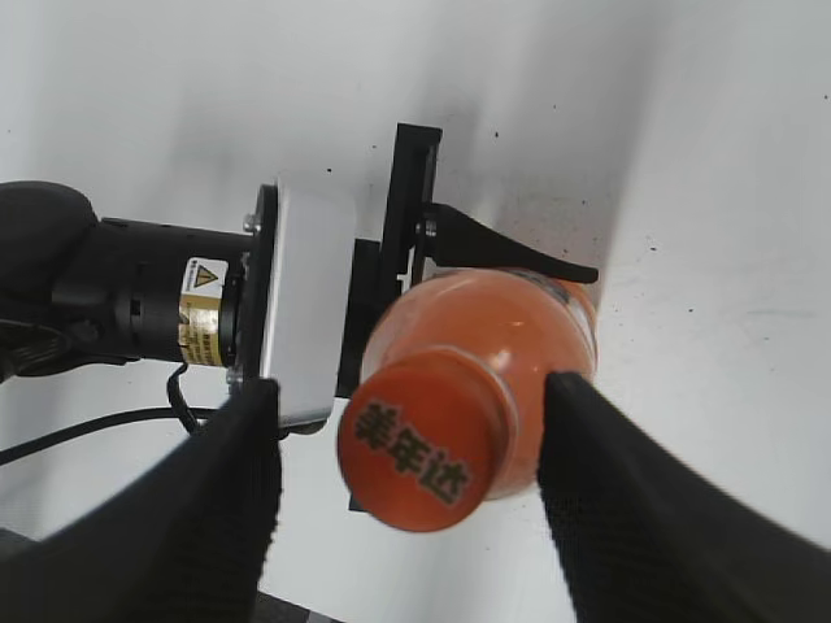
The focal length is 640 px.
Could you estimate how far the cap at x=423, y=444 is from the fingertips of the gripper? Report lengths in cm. About 1.7 centimeters straight-line.
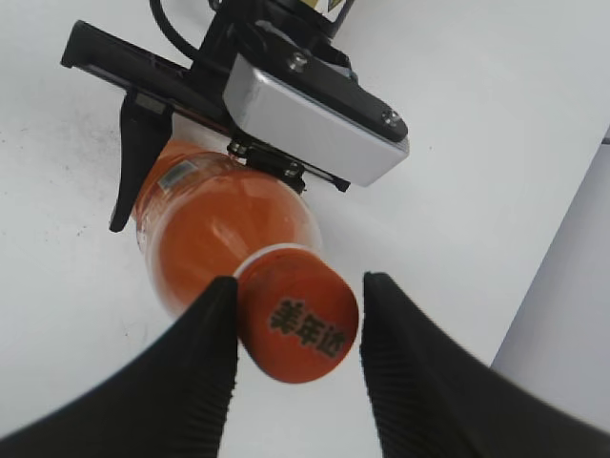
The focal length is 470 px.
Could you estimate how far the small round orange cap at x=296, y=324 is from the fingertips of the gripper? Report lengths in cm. About 1.6 centimeters straight-line.
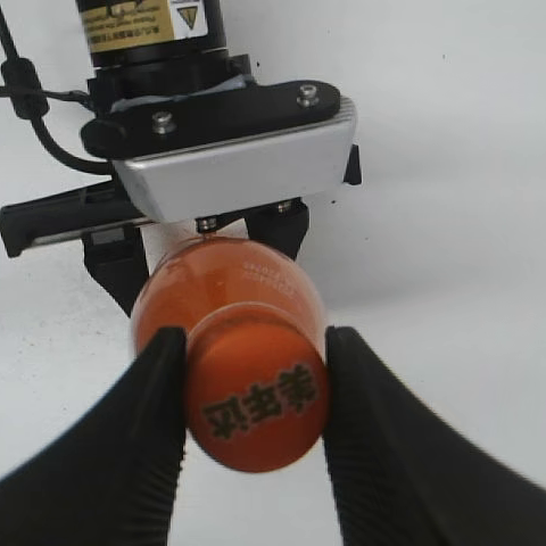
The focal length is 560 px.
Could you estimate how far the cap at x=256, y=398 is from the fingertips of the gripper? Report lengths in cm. About 2.0 centimeters straight-line.
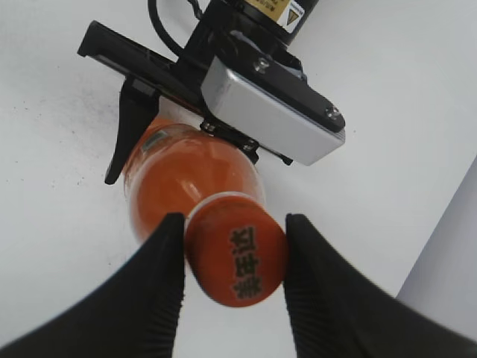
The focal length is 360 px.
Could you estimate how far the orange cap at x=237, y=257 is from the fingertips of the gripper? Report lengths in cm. About 1.8 centimeters straight-line.
